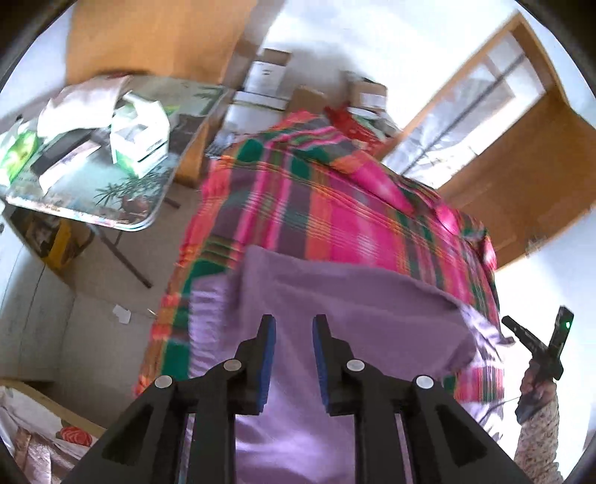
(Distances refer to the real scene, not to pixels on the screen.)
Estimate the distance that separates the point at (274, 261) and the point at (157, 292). 79.1 cm.
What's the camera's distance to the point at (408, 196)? 41.6 cm.
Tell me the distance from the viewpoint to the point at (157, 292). 78.9 cm.
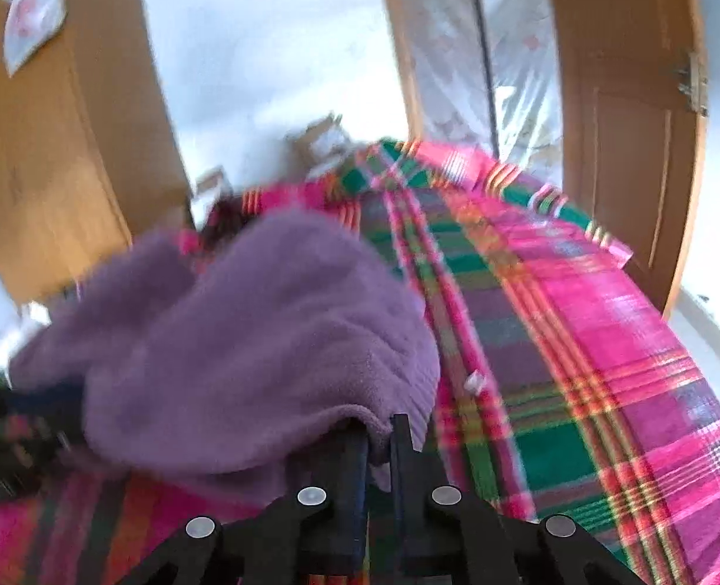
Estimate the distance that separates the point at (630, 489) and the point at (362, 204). 47.3 cm.
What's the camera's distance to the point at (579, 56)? 124.4 cm.
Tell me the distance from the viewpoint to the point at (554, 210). 39.2 cm.
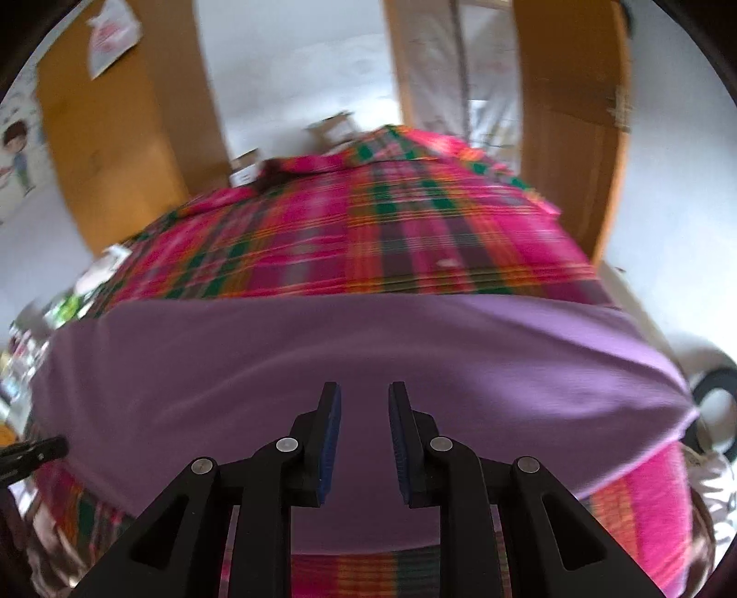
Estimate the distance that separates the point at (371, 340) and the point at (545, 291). 16.2 cm.
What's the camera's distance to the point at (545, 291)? 21.7 cm.
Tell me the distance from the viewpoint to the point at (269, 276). 29.1 cm.
